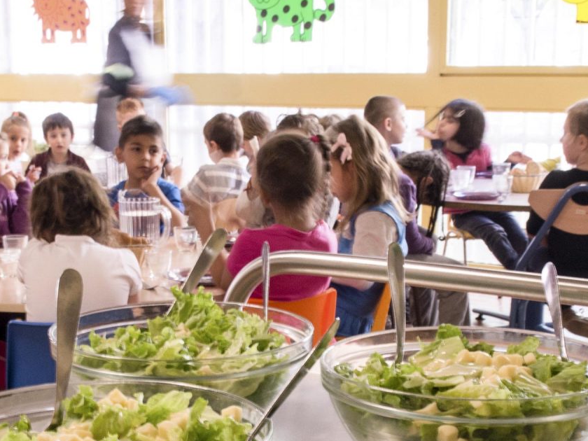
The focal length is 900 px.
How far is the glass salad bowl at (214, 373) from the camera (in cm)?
94.4
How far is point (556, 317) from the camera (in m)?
0.98
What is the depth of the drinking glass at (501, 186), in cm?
464.8
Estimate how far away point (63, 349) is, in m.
0.87
